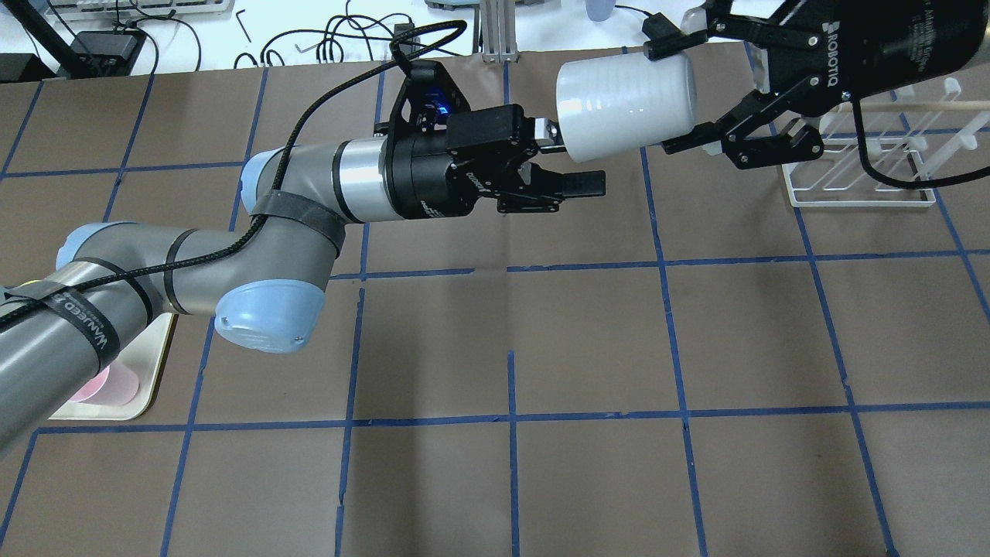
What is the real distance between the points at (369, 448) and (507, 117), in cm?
56.5
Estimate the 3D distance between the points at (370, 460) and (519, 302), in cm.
32.3
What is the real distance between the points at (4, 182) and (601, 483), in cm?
120.4
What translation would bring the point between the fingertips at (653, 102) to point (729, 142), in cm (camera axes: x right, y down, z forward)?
5.3, 2.8, 0.0
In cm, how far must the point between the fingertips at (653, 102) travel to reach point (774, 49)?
7.8
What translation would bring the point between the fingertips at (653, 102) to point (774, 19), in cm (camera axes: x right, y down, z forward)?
6.6, -4.1, -3.5
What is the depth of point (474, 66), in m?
1.069
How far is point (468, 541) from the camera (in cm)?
72.0
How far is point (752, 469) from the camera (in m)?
0.741
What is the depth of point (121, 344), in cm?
41.7
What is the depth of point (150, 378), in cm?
83.5
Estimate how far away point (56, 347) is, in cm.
36.2
